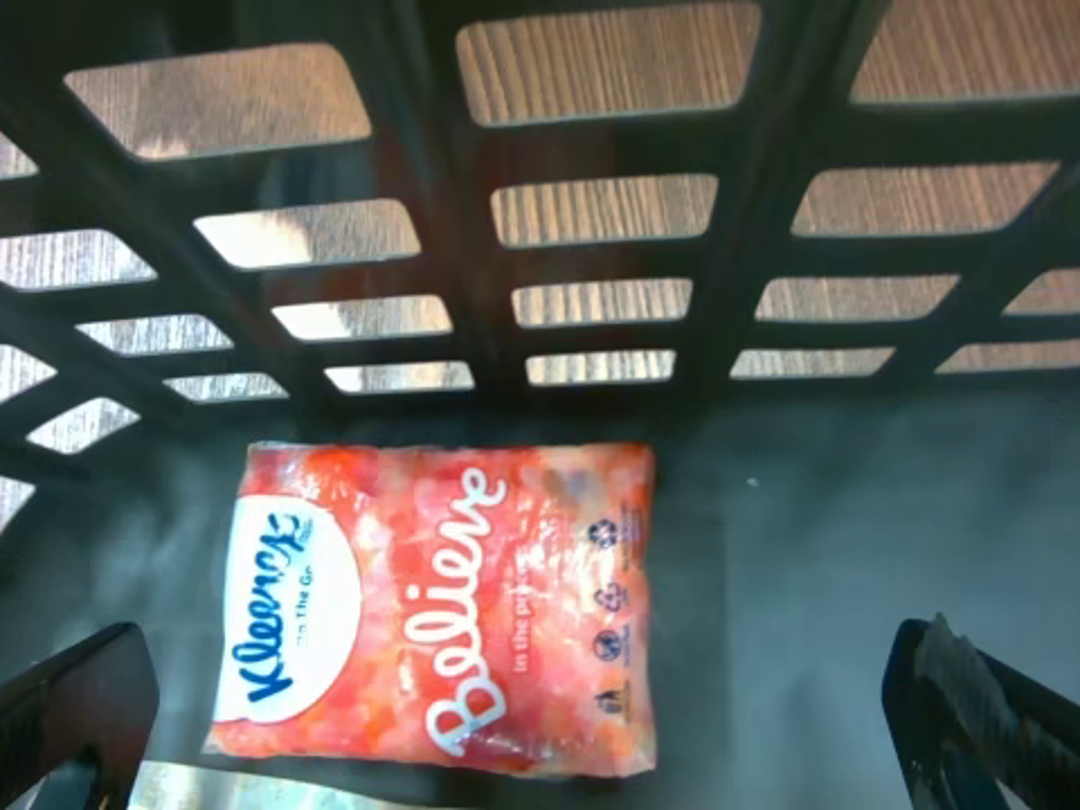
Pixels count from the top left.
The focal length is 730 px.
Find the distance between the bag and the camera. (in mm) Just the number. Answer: 115
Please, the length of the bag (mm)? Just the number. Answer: 68
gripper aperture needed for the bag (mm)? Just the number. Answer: 49
